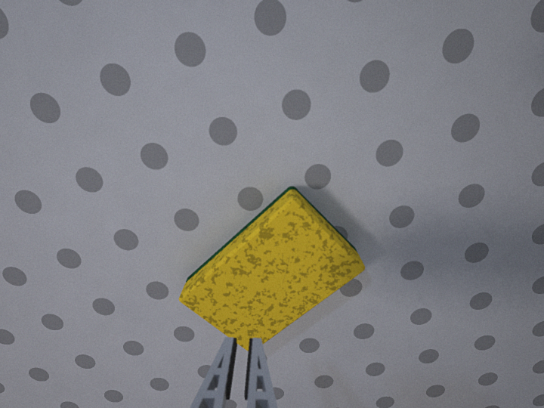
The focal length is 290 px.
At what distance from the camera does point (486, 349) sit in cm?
26.1

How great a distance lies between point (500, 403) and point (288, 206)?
0.313m

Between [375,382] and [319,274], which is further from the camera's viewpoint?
[375,382]

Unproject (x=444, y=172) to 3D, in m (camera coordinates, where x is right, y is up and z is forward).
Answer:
(0.118, 0.021, 0.198)

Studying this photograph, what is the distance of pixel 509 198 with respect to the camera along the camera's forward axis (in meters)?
0.205

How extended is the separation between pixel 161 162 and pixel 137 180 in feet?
0.074

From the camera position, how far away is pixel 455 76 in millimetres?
175

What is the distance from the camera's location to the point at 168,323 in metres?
0.247

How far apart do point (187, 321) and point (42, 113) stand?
0.601ft

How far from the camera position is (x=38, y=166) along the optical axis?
0.194 metres

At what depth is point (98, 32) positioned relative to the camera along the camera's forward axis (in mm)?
165

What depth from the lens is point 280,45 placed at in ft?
0.551

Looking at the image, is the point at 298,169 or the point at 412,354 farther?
the point at 412,354

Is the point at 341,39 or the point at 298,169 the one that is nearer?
the point at 341,39

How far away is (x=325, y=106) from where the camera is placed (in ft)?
0.594

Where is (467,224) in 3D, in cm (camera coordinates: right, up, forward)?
(14.4, -1.5, 21.3)

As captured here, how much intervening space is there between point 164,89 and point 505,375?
1.250 ft
